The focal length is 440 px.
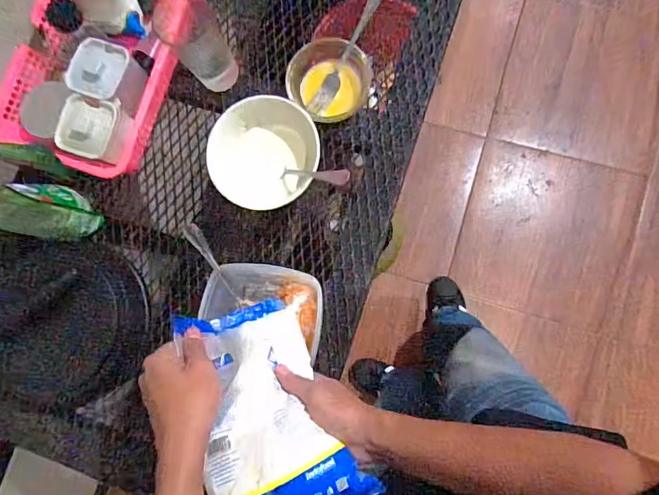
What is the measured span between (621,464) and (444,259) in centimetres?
108.7

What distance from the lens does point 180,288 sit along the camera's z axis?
0.68m

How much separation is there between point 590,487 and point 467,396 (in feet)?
1.04

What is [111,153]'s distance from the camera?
628 millimetres

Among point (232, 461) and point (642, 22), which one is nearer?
point (232, 461)

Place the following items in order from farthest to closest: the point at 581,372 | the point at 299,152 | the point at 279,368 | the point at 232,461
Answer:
1. the point at 581,372
2. the point at 299,152
3. the point at 279,368
4. the point at 232,461

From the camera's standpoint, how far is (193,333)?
1.582 ft

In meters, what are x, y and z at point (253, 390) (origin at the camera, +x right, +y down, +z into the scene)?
(-0.078, 0.148, 0.462)

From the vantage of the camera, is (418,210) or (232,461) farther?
(418,210)

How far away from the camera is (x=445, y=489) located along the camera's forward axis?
38.1 cm

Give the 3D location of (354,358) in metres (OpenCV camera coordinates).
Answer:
(0.076, 0.339, 1.358)

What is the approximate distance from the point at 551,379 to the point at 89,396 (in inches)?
47.27

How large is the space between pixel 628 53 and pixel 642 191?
1.405ft

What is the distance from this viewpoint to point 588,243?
1341 millimetres

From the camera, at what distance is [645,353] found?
1.29 meters

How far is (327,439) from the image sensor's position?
44.3 cm

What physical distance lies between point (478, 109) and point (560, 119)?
24.8cm

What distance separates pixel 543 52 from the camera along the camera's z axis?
1392 millimetres

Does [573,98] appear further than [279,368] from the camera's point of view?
Yes

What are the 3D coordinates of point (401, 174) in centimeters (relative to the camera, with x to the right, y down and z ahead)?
(10.6, -10.7, 65.4)

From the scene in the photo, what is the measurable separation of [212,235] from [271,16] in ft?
1.12

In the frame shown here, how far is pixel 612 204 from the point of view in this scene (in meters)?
1.34

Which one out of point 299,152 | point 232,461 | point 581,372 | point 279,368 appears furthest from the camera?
point 581,372
